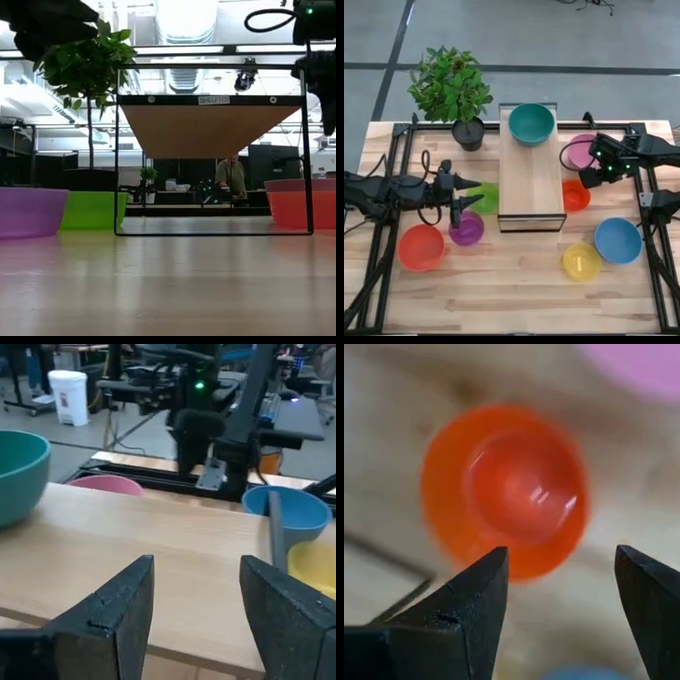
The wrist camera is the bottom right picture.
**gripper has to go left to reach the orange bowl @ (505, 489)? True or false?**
true

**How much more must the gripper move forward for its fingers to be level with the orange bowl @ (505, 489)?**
15 cm

